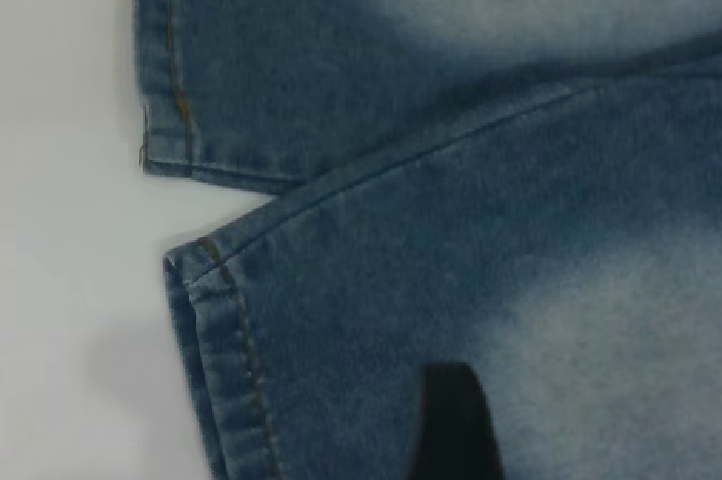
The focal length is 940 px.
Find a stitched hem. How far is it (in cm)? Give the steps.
Location: (208, 308)
Edge pixels: (198, 420), (265, 404)
Size in the image = sqrt((265 - 198)^2 + (420 - 404)^2) = 69 px
Real size ≈ 2.0 cm
Distance from the camera = focal length * real size / size in the image = 940 * 2.0 / 69 = 27.2 cm
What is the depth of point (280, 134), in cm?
29.6
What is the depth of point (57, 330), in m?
0.280
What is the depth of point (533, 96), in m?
0.303
